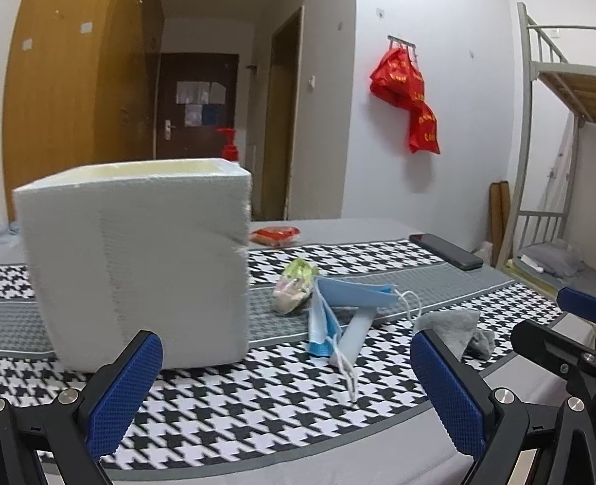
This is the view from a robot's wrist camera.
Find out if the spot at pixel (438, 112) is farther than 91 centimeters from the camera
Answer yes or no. Yes
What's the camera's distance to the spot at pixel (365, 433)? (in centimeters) ~18.1 centimeters
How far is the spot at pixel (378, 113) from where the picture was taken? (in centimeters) ~144.4 centimeters
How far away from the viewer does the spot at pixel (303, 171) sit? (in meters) ~2.027 meters
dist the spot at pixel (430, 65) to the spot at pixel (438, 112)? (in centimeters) ~29.5 centimeters
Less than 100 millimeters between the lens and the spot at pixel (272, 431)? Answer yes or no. No
